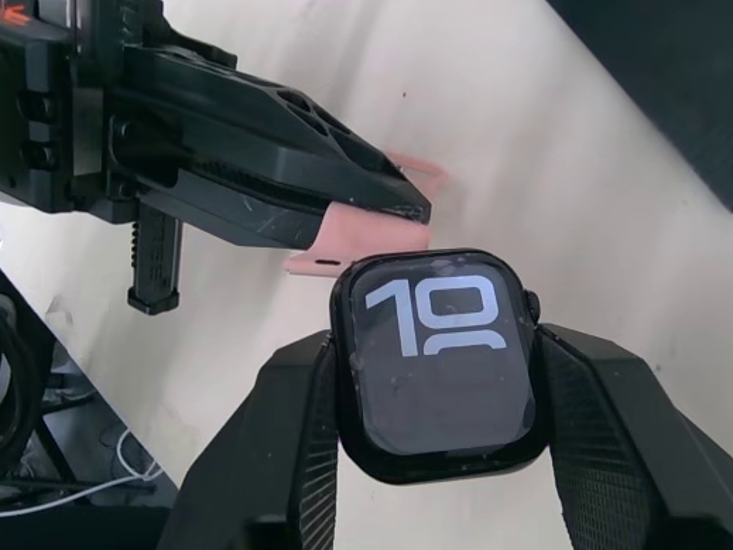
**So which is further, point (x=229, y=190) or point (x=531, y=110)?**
Point (x=531, y=110).

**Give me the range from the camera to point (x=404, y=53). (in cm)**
21.8 cm.

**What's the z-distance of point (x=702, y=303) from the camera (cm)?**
13.7 cm.

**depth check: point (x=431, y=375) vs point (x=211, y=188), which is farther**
Point (x=211, y=188).

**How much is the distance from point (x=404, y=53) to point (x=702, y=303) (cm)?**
14.2 cm.

